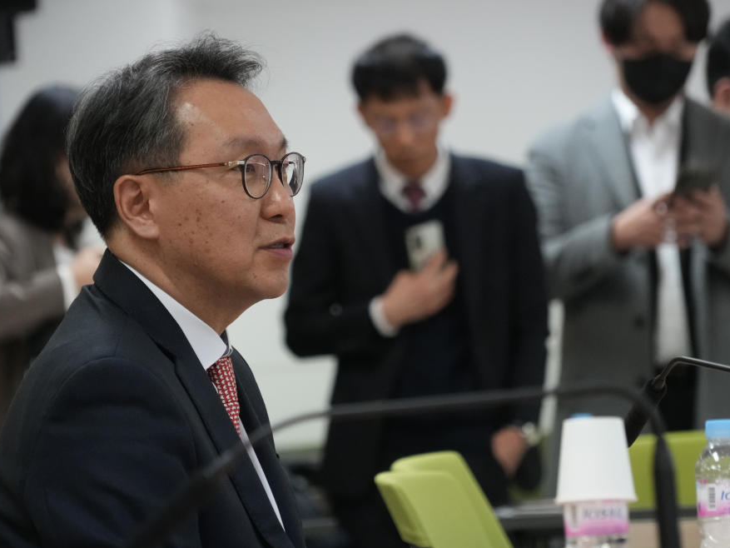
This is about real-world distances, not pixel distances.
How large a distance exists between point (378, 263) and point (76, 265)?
2.58ft

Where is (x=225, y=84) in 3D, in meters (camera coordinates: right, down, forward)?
(-0.20, -0.28, 3.43)

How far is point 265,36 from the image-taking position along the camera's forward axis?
35.2 ft

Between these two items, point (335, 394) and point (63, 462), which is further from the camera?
point (335, 394)

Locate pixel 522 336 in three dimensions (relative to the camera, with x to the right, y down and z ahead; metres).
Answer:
(0.42, 0.16, 6.23)

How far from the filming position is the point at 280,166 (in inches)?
135

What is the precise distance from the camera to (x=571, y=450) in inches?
106

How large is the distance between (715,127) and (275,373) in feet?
14.3

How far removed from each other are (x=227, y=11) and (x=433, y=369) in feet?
16.7

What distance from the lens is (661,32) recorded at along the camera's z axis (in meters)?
6.41

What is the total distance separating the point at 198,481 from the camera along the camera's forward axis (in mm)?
1691

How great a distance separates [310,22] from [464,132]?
0.86 meters

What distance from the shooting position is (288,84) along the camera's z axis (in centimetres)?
1074

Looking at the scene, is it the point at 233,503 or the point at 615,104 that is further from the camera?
the point at 615,104

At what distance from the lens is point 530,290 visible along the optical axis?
6239mm

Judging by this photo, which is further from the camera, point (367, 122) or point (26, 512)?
point (367, 122)

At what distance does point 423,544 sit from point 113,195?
0.67m

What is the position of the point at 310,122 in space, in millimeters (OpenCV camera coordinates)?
(-247, -691, 10760)

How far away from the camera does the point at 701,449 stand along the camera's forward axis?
4.88m

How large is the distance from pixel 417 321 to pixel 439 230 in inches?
11.3

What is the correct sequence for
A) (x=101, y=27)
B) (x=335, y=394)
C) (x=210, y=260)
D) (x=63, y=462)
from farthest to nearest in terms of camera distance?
(x=101, y=27) → (x=335, y=394) → (x=210, y=260) → (x=63, y=462)

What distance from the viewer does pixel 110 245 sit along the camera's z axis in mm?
3363

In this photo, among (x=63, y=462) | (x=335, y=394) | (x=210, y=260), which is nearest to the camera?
(x=63, y=462)
